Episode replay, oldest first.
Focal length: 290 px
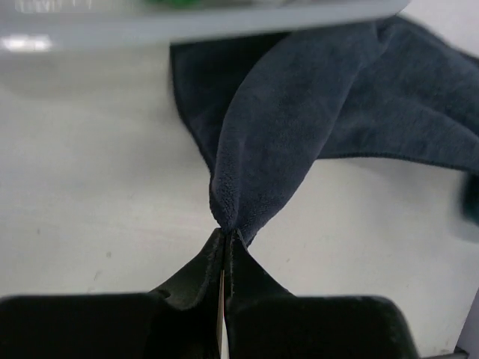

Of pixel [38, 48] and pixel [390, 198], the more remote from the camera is pixel [390, 198].
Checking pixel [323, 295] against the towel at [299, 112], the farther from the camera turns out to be the towel at [299, 112].
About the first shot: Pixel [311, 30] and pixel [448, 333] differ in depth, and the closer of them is pixel [311, 30].
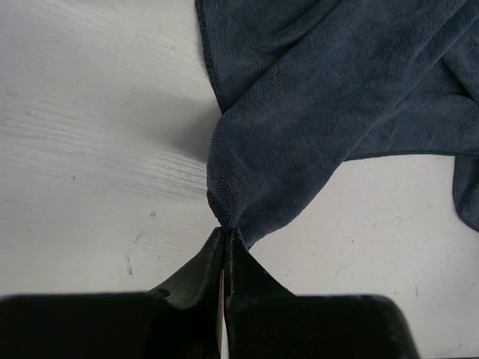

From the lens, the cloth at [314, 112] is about 9.4 inches away.
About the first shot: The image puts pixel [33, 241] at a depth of 9.5 inches.
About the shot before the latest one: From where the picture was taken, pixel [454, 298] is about 25.3 inches away.
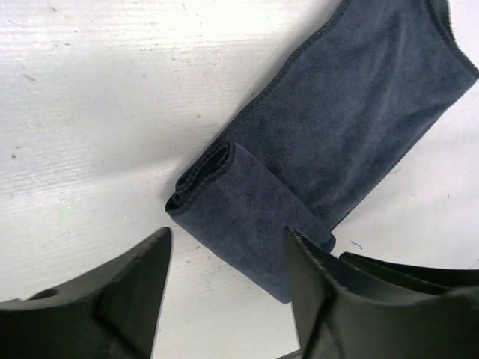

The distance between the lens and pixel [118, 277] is 3.4 inches.
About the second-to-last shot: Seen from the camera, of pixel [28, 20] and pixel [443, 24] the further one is pixel [443, 24].
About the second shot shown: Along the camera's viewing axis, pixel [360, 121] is 9.7 inches out.
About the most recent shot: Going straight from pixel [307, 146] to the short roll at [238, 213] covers 3.1 inches.
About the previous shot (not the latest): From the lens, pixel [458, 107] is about 11.1 inches away.
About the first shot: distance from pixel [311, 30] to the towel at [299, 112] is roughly 3.2 inches
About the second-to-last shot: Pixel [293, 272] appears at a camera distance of 12.2 inches.
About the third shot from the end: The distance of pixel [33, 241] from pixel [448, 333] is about 33.0 inches.
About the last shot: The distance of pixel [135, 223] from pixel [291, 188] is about 5.1 inches.
